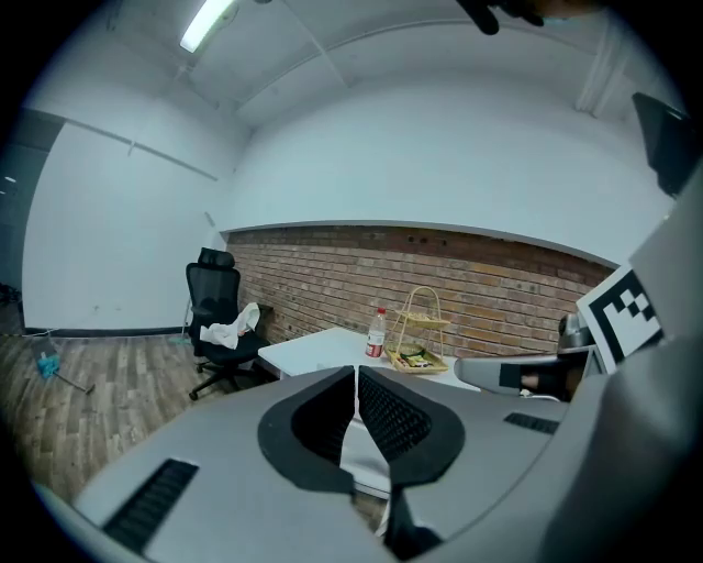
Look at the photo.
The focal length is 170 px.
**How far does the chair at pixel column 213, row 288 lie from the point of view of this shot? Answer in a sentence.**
The depth is 1.16 meters.

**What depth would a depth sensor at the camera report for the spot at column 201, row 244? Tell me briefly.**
Roughly 1.69 meters.

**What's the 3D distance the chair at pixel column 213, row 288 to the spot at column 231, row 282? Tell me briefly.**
Estimated: 0.18 meters.

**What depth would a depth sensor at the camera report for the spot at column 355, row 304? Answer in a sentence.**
I'd estimate 1.04 meters.

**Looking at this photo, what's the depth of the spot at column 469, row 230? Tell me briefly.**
0.72 meters from the camera.

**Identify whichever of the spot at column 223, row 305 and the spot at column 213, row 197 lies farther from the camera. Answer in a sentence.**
The farther one is the spot at column 213, row 197.

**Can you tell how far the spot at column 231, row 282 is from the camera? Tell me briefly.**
1.31 meters, roughly.

